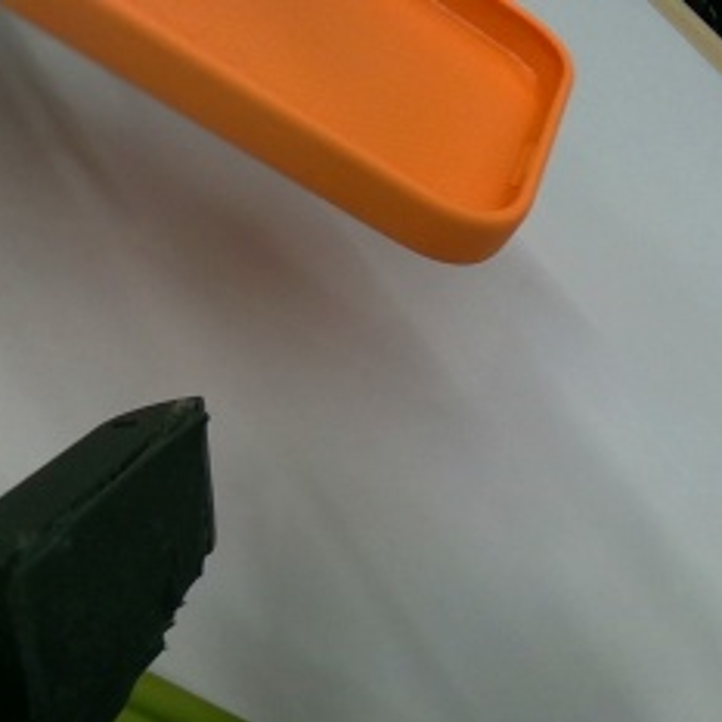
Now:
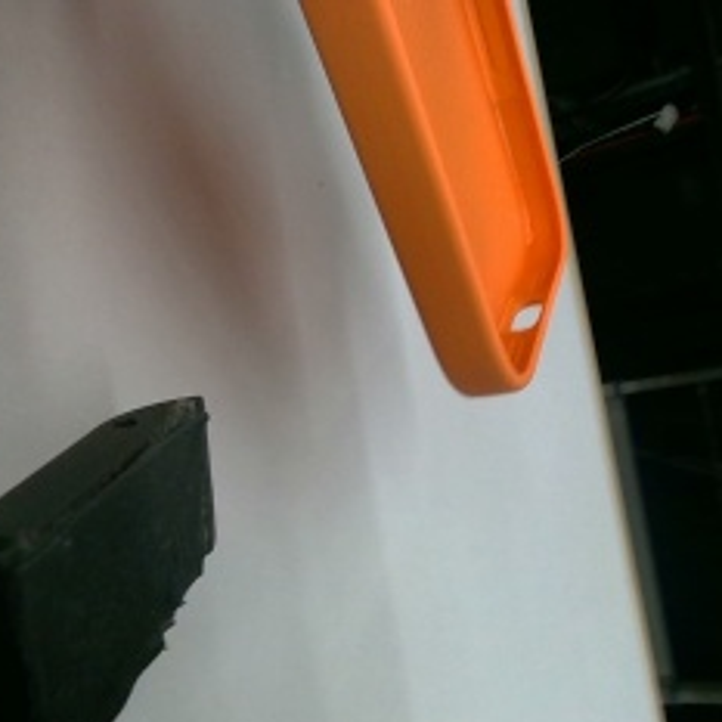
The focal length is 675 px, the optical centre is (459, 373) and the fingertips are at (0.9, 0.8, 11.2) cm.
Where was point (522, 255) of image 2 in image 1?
[530, 97]
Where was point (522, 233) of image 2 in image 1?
[520, 78]
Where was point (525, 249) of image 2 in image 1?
[532, 89]
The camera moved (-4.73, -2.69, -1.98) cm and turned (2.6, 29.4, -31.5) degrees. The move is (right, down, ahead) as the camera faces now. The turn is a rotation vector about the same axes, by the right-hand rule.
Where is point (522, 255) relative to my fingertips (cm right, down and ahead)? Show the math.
In image 1: (530, 97)
Lens distortion: small
Corrected for the turn = (530, 97) rotated by (-2.6, -29.4, 31.5) degrees = (322, 108)
Disparity in x = 322 - 522 = -200 px
Pixels from centre = 322 - 459 = -137 px
Depth = (focal length * move right - pixels from centre * move ahead) / disparity = (675 * (-4.73) - (-137) * (-1.98)) / (-200) = (-3192.75 - 271.26) / (-200) = -3464.01 / (-200) = 17.3 cm
Right of the camera = (x - centre x) * depth / focal length = (522 - 459) * 17.3 / 675 = 1.6 cm
Down from the camera = (y - centre y) * depth / focal length = (255 - 373) * 17.3 / 675 = -3.0 cm
Offset = (right, down, depth) - fingertips = (1.6, -3.0, 17.3) - (0.9, 0.8, 11.2) = (0.7, -3.8, 6.1) cm
Would the fingertips close on that exact spot? no
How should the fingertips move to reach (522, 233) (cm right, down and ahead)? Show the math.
In image 1: (520, 78)
Lens distortion: small
Corrected for the turn = (520, 78) rotated by (-2.6, -29.4, 31.5) degrees = (324, 86)
Disparity in x = 324 - 522 = -198 px
Pixels from centre = 324 - 459 = -135 px
Depth = (focal length * move right - pixels from centre * move ahead) / disparity = (675 * (-4.73) - (-135) * (-1.98)) / (-198) = (-3192.75 - 267.3) / (-198) = -3460.05 / (-198) = 17.5 cm
Right of the camera = (x - centre x) * depth / focal length = (522 - 459) * 17.5 / 675 = 1.6 cm
Down from the camera = (y - centre y) * depth / focal length = (233 - 373) * 17.5 / 675 = -3.6 cm
Offset = (right, down, depth) - fingertips = (1.6, -3.6, 17.5) - (0.9, 0.8, 11.2) = (0.7, -4.4, 6.3) cm
Would the fingertips close on that exact spot? no
